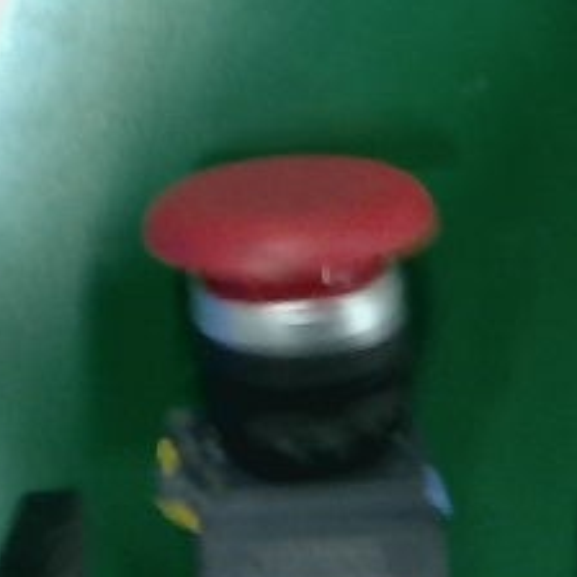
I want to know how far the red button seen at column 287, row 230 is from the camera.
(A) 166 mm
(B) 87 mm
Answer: A
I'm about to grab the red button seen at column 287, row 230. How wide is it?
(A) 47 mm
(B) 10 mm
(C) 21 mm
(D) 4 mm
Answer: C
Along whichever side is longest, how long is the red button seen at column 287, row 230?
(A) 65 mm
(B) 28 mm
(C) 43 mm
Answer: C
